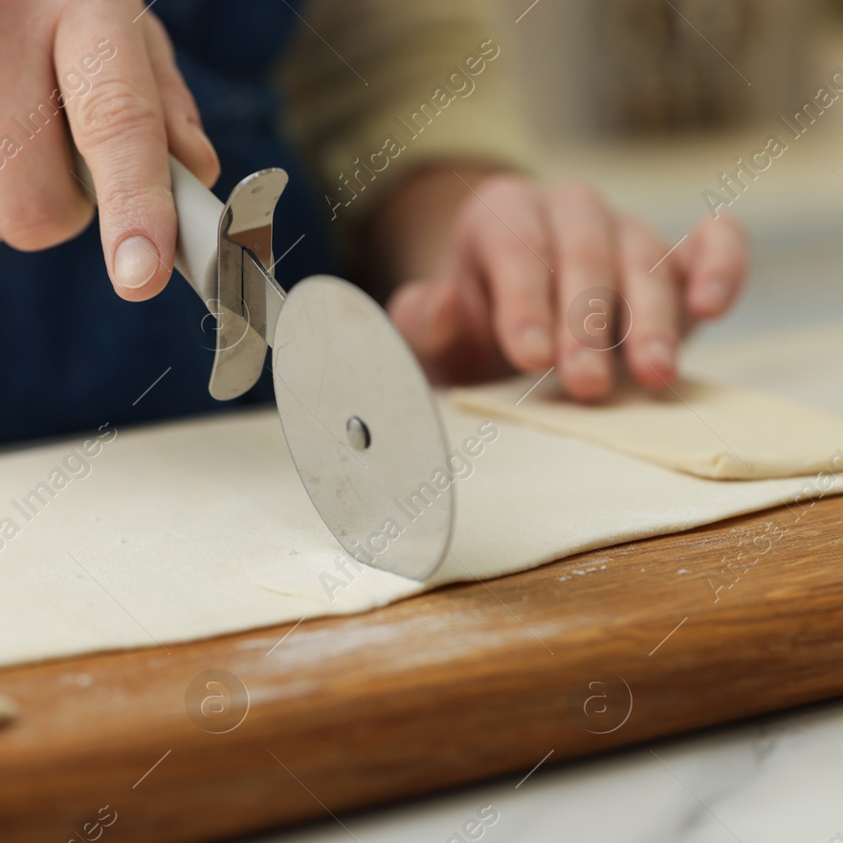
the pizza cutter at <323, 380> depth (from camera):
14.9 inches
